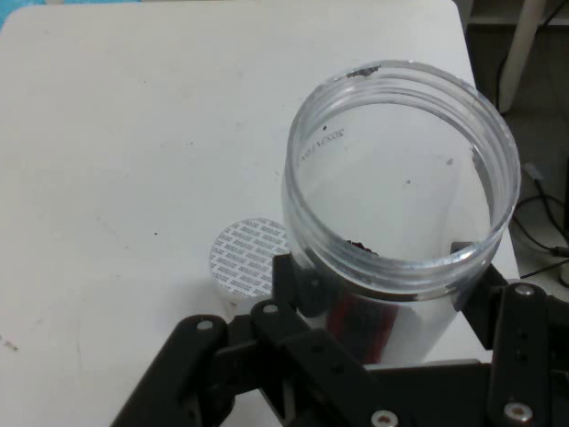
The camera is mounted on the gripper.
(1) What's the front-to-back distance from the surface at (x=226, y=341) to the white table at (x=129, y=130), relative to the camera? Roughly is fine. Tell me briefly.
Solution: Roughly 47 centimetres farther from the camera.
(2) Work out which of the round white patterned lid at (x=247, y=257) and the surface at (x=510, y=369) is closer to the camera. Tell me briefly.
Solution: The surface at (x=510, y=369) is nearer.
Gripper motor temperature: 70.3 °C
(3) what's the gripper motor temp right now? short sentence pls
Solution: The gripper motor is at 70.3 °C.
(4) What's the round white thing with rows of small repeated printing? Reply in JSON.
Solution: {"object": "round white lid or seal"}
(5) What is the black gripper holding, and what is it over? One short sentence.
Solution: The gripper is holding a clear jar over a white table.
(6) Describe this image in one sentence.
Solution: A black robotic gripper holds an open, see-through jar above a white tabletop, with a round printed white disc nearby and some cables at the right edge.
